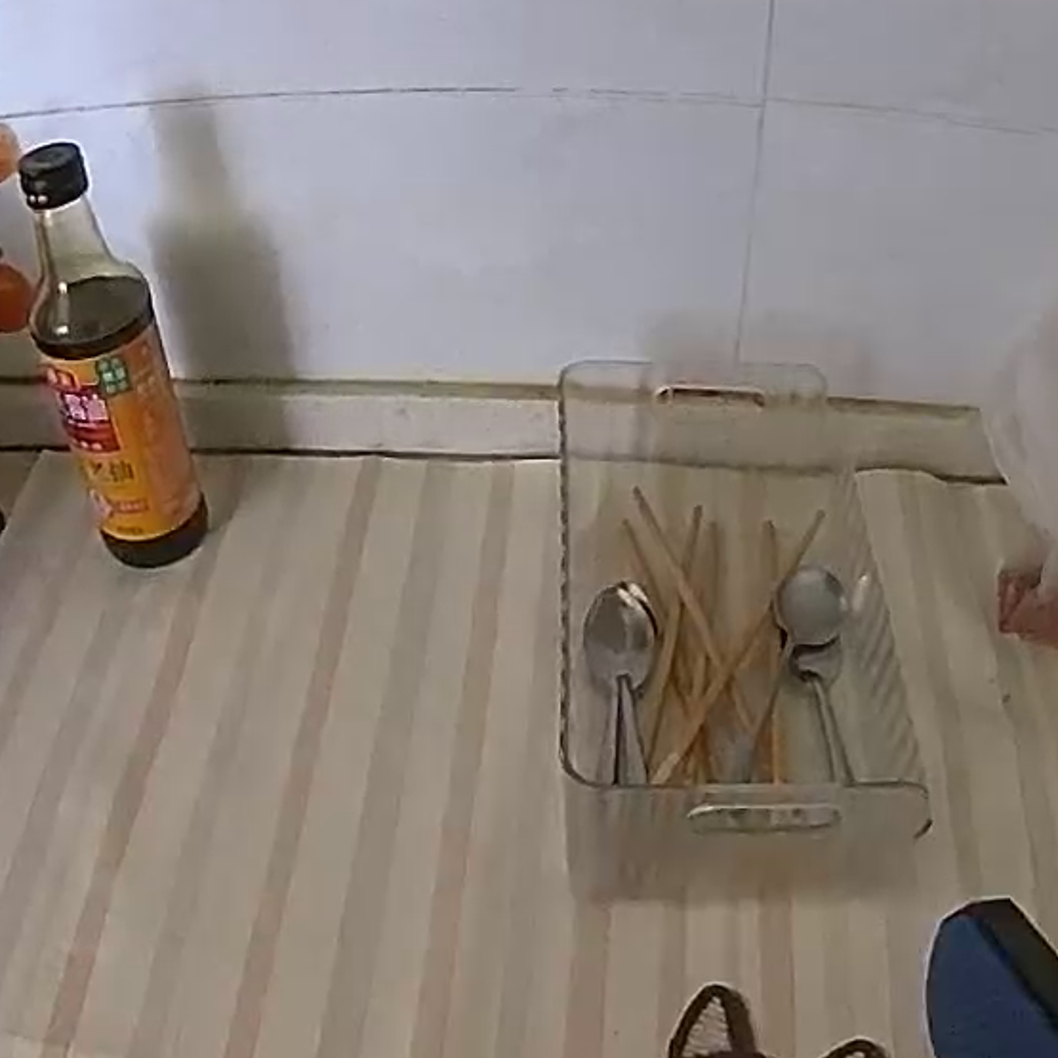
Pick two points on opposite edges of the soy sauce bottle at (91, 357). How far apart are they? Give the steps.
Actual size ≈ 5.8 cm
Edges: (46, 370), (159, 340)
Apparent size = √((159 - 46)² + (370 - 340)²) = 117 px
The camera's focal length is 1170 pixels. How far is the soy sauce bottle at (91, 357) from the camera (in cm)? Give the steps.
Distance = focal length × actual size / apparent size = 1170 × 5.8 / 117 = 58.0 cm
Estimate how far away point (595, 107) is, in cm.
53.9
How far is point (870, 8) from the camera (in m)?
0.476
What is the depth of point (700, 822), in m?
0.429
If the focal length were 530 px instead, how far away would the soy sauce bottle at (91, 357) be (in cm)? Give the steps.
Distance = focal length × actual size / apparent size = 530 × 5.8 / 117 = 26.3 cm
